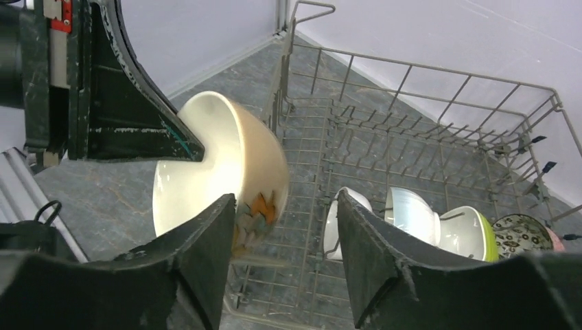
<question>How far away does the spot at [447, 12] sit from the point where this was shot in millimeters?</question>
<answer>573</answer>
<question>I need to know which of the spot at [518, 141] and the spot at [178, 76] is farther from the camera.</question>
<answer>spot at [178, 76]</answer>
<question>How far is the spot at [518, 141] located from the spot at [454, 155] in millimeters?</question>
<answer>118</answer>
<question>Is the spot at [418, 97] at a shallower depth than the spot at [61, 181]? Yes or no?</question>
<answer>No</answer>
<question>What distance is the spot at [365, 97] from the camera at in millimeters?</question>
<answer>722</answer>
<question>Tell me the distance between the spot at [418, 97] and the spot at [61, 181]. [millimeters]</question>
<answer>785</answer>
<question>How far is the spot at [454, 155] from where the picture was taken in millimeters?</question>
<answer>638</answer>
